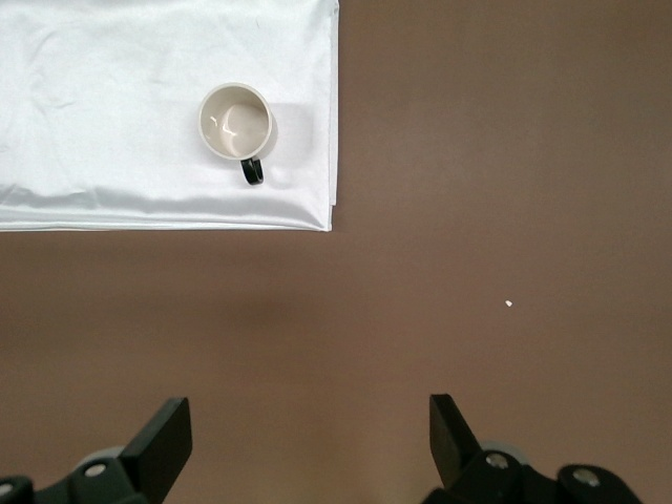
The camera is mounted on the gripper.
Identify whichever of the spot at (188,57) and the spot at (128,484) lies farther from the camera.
The spot at (188,57).
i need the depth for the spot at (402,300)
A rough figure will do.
Approx. 63 cm.
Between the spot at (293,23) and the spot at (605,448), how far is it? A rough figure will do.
Approx. 83 cm.
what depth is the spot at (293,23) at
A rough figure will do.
Approx. 57 cm.
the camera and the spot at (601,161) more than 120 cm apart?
No.
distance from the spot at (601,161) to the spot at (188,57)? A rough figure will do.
Approx. 63 cm.
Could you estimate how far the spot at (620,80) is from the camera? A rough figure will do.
Approx. 59 cm.
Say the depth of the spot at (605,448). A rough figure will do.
Approx. 67 cm.
